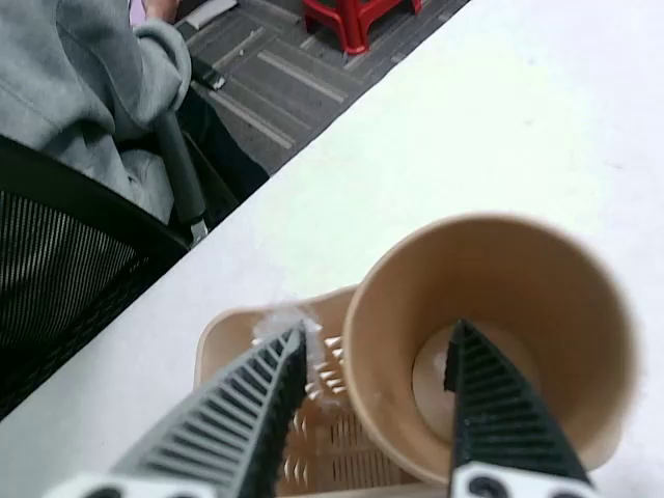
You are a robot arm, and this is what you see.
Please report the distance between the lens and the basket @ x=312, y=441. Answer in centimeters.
30.2 centimeters
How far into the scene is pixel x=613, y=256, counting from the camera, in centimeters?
33.6 centimeters
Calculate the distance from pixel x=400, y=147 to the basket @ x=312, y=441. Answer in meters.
0.265 meters
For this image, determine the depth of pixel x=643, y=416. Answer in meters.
0.283 meters
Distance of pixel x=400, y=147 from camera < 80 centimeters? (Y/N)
Y
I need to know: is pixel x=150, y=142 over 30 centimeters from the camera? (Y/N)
Y
